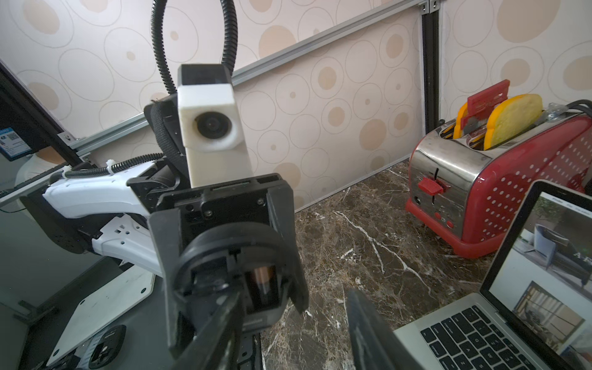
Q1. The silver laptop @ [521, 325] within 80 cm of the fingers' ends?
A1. yes

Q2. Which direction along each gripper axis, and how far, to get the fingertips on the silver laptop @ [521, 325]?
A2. right: 32.2 cm; down: 21.4 cm; forward: 12.0 cm

